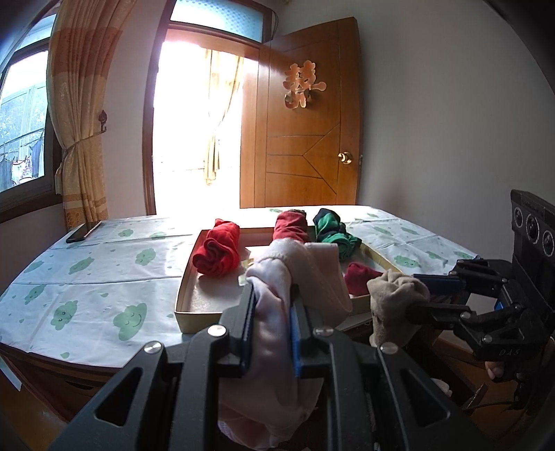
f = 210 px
Between the bright red roll at (218, 253) and the green roll at (334, 234), which is nearer the lens?
bright red roll

Hey, which is nearer the camera, the wooden door at (305, 138) or the open doorway at (194, 132)?
wooden door

Exceeds 4 cm in width: the bright red roll at (218, 253)?
Yes.

Range to the shallow tray at (194, 277) in cm? Round it.
30

What distance is the dark red roll at (291, 227) from the camera at in cm? Round it.
38

